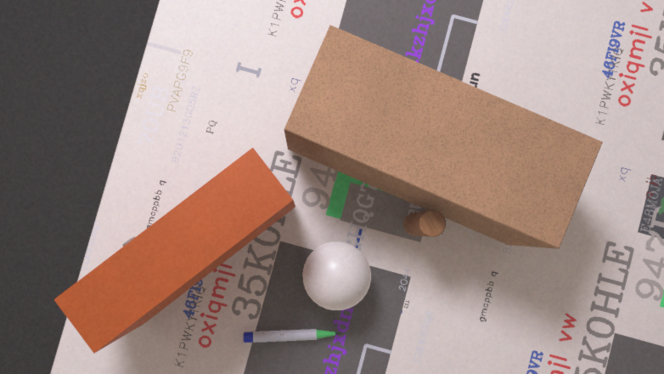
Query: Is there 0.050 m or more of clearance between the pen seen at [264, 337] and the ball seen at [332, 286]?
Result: no
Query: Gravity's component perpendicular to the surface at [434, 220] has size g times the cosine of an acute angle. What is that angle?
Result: 0 deg
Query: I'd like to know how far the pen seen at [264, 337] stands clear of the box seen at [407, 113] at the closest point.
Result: 0.151 m
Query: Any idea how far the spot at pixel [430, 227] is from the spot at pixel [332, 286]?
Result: 0.104 m
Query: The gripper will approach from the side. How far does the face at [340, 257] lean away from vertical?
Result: 55 deg
